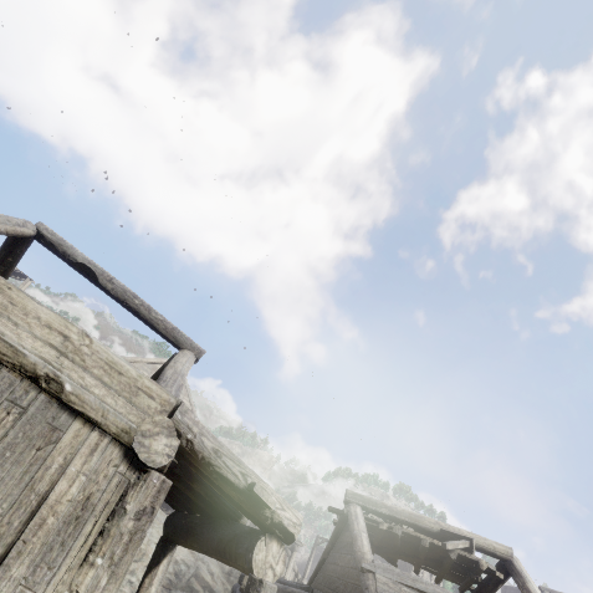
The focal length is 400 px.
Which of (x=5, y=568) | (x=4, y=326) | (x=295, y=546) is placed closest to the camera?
(x=5, y=568)

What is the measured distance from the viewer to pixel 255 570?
507 centimetres

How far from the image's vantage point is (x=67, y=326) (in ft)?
16.5

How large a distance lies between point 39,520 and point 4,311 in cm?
234

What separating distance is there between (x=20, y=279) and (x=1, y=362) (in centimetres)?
3100

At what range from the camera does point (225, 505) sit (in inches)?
252

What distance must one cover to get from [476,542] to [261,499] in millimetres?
9496

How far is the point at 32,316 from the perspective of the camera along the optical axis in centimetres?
486

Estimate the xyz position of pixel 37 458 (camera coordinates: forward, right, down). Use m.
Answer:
(4.30, -2.79, 1.77)

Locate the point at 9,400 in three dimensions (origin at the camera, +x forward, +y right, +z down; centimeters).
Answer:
(440, -313, 116)

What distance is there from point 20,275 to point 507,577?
33.7 m

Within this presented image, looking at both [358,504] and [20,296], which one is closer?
[20,296]

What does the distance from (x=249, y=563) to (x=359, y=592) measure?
4.76 m

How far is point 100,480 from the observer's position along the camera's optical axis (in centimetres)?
449

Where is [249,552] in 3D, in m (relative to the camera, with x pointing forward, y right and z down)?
(5.24, -0.64, 3.51)

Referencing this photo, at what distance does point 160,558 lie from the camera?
26.8ft

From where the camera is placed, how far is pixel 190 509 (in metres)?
7.98

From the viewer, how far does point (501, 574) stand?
10240mm

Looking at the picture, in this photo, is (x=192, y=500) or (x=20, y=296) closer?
(x=20, y=296)

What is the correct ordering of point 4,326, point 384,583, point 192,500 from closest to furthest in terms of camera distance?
1. point 4,326
2. point 192,500
3. point 384,583

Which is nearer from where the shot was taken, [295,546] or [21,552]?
[21,552]

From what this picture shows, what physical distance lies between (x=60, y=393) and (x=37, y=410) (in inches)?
10.7

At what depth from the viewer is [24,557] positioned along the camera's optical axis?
3.81m
